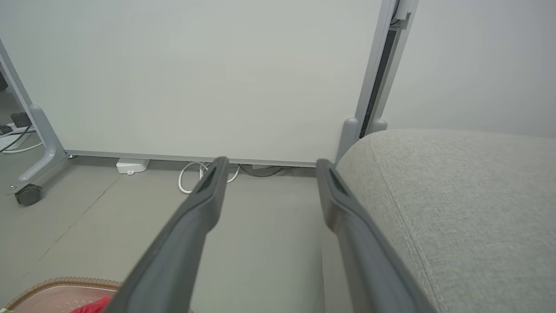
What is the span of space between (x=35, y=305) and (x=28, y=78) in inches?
24.74

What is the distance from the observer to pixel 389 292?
5.3 cm

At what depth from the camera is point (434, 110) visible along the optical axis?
1.971 feet

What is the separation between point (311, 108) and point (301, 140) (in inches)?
4.12

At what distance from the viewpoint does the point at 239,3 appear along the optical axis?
0.471 metres

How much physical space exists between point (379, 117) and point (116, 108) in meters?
0.753

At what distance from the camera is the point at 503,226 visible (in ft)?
0.593

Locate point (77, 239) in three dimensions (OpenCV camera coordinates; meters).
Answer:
(-0.514, 0.213, 0.540)

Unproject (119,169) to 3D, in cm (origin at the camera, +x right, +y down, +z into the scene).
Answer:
(-54.7, 4.4, 74.3)

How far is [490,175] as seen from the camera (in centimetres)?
23.4

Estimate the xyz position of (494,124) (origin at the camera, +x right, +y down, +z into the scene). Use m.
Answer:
(0.612, -0.091, 0.611)

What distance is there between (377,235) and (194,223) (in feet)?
0.189

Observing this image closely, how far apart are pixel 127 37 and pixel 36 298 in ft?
1.788

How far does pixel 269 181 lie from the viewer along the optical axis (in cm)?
75.3

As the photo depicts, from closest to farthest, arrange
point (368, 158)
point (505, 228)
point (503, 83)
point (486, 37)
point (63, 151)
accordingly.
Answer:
1. point (505, 228)
2. point (368, 158)
3. point (486, 37)
4. point (503, 83)
5. point (63, 151)

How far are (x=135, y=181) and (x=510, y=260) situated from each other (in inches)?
33.85

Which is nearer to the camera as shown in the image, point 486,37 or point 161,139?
point 486,37

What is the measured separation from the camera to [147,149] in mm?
708

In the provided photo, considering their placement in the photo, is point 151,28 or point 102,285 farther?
point 151,28

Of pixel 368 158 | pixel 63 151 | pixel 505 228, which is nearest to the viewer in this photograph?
pixel 505 228

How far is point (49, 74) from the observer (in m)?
0.570

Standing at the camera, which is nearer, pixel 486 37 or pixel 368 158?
pixel 368 158

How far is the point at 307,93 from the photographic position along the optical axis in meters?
0.586
